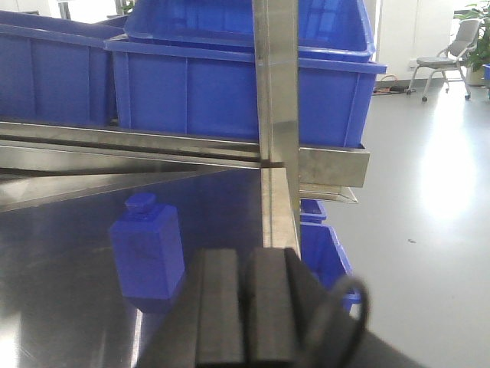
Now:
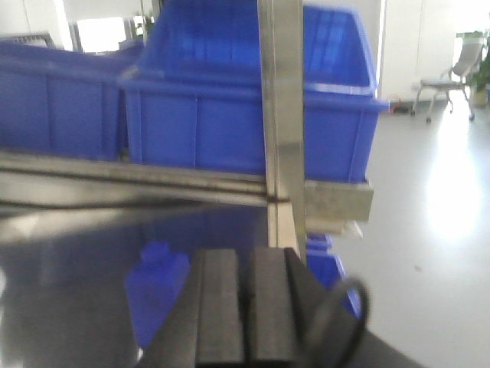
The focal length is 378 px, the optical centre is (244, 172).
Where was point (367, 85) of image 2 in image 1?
[364, 49]
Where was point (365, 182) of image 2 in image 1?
[361, 146]
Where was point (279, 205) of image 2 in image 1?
[273, 169]
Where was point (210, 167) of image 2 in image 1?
[202, 133]
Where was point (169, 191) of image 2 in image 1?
[160, 156]
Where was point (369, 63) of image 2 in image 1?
[366, 24]
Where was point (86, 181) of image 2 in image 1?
[74, 147]
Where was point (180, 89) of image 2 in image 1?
[169, 50]
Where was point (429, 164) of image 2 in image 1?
[424, 142]
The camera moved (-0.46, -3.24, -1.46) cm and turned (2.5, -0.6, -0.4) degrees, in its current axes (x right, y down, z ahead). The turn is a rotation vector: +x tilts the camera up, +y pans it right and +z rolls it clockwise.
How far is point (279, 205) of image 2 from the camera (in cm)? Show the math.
In image 1: (273, 169)
Lens distortion: small
Without the rotation = (273, 169) rotated by (-2.5, 0.6, 0.4) degrees = (277, 186)
Parallax in y = 186 - 205 = -19 px
Pixels from centre = 186 - 172 = 14 px
Depth = (focal length × move down - pixels from centre × move ahead) / parallax = (378 × (-3.24) - 14 × (-1.46)) / (-19) = (-1224.72 - (-20.44)) / (-19) = -1204.28 / (-19) = 63.4 cm
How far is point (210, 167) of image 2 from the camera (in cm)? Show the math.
In image 1: (202, 133)
Lens distortion: small
Without the rotation = (202, 133) rotated by (-2.5, 0.6, 0.4) degrees = (206, 149)
Parallax in y = 149 - 167 = -18 px
Pixels from centre = 149 - 172 = -23 px
Depth = (focal length × move down - pixels from centre × move ahead) / parallax = (378 × (-3.24) - (-23) × (-1.46)) / (-18) = (-1224.72 - 33.58) / (-18) = -1258.3 / (-18) = 69.9 cm
